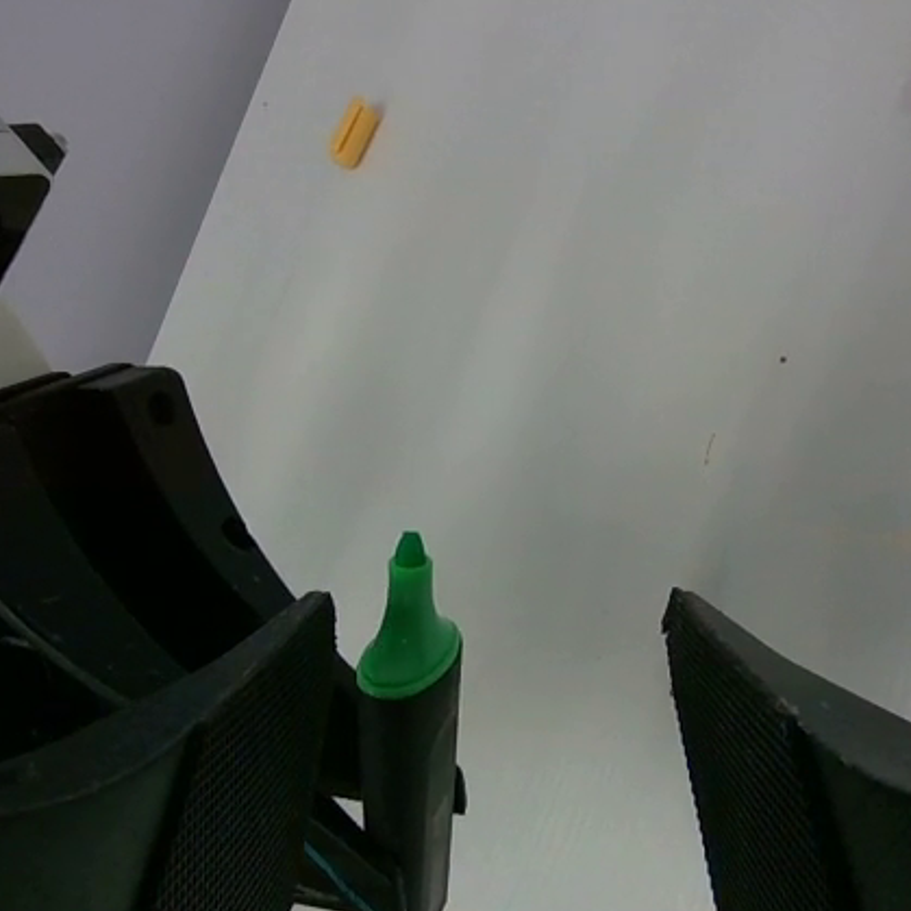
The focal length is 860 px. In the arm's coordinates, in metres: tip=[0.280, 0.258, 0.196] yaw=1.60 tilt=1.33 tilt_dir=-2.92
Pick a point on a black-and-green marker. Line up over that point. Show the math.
Black-and-green marker: pixel (409, 666)
Where the gripper would land: (845, 720)
Offset right in the picture ~ -0.017 m
Offset up in the picture ~ -0.008 m (measured parallel to the ground, though from here the point appears above the landing spot)
Picture right, in the arm's axes = (cos(yaw), sin(yaw)) = (cos(1.60), sin(1.60)) = (-0.029, 1.000)
Picture up, in the arm's axes = (-sin(yaw), cos(yaw)) = (-1.000, -0.029)
Move = offset right * picture right + offset up * picture up = -0.017 * (-0.029, 1.000) + (-0.008) * (-1.000, -0.029) = (0.008, -0.017) m
Goal = tip + move = (0.280, 0.258) + (0.008, -0.017) = (0.288, 0.241) m
Distance to move = sqrt(0.008**2 + (-0.017)**2) = 0.019 m
Lined up before moving (within 0.02 m)? 0.019 < 0.02, so yes
